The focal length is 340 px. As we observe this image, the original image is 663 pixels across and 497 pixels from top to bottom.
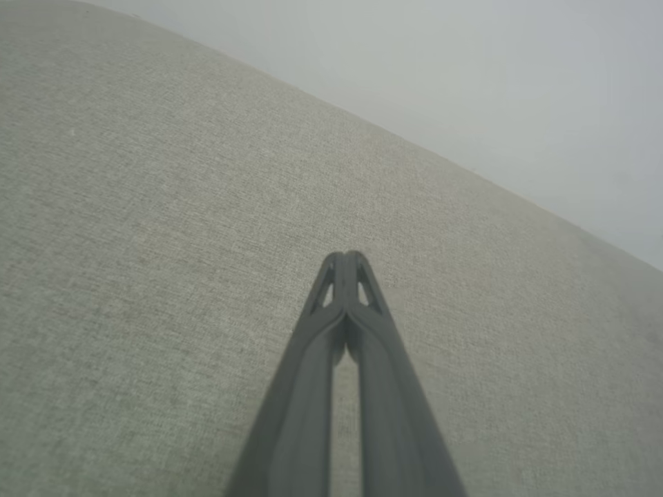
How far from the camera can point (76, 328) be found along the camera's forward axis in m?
0.151

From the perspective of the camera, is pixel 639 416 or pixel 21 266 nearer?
pixel 21 266

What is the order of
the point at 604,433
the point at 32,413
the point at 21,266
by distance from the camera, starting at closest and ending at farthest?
the point at 32,413 → the point at 21,266 → the point at 604,433

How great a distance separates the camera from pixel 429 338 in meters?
0.214

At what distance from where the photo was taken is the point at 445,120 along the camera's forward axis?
576 millimetres

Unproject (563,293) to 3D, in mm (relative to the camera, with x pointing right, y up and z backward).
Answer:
(224, -43, -308)

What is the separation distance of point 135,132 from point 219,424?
0.657 feet

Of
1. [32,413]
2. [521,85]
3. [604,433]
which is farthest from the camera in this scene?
[521,85]

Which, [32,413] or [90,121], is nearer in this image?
[32,413]

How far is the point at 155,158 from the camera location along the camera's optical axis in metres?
0.229

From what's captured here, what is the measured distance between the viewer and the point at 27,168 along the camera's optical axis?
0.626 feet

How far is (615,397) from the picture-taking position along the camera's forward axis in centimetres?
24.3

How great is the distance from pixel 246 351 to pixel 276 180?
0.441 feet

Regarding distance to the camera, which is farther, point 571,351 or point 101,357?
point 571,351

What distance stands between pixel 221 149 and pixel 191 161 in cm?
2.9

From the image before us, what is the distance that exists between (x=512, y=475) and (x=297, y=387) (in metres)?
0.189

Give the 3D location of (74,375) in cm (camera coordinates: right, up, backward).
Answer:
(-10.3, -5.1, -14.1)

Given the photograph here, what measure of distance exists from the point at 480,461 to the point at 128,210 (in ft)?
0.787

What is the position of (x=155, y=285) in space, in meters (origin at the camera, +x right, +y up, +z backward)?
(-0.087, -0.018, -0.174)

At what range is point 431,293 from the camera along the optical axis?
0.239 meters

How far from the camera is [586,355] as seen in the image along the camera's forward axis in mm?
261

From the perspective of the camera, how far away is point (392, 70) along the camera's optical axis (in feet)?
1.759

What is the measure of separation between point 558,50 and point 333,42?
35.4 centimetres
